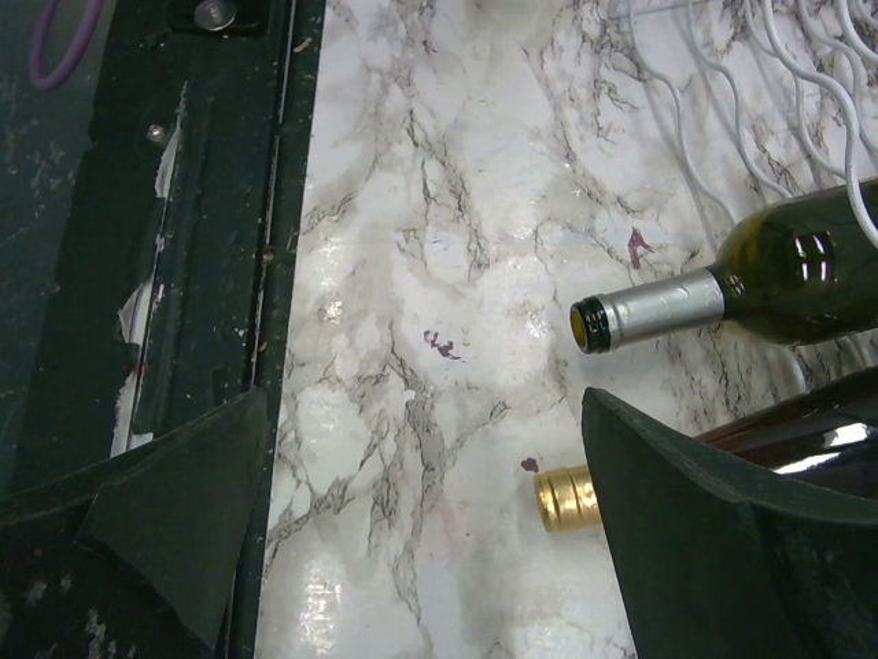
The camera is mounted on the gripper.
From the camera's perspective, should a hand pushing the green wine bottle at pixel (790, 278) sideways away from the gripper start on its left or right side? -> Left.
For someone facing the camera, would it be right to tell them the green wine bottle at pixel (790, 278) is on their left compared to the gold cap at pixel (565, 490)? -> Yes.
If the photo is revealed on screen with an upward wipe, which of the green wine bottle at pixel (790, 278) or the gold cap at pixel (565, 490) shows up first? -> The gold cap.
